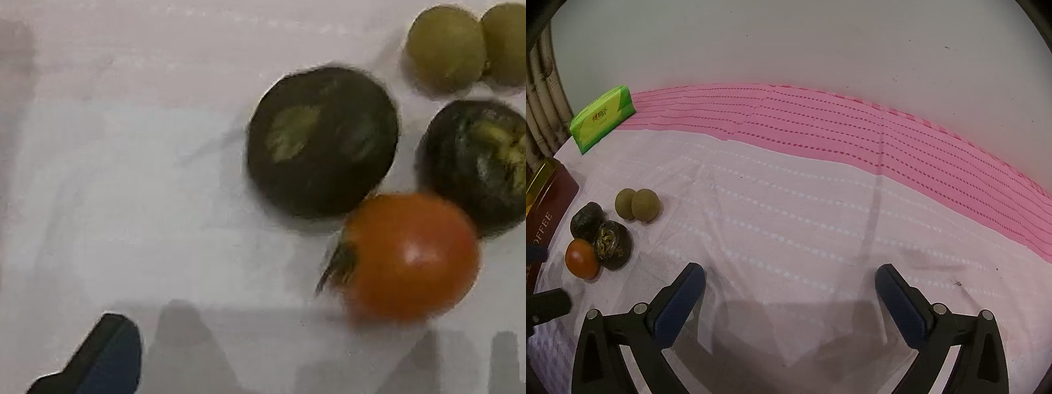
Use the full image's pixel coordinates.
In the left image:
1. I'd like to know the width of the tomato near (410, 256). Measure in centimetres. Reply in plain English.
To fit around the tomato near (410, 256), the fingers should spread 3.3 centimetres.
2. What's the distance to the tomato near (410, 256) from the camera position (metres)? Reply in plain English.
The camera sees the tomato near (410, 256) at a depth of 0.117 metres.
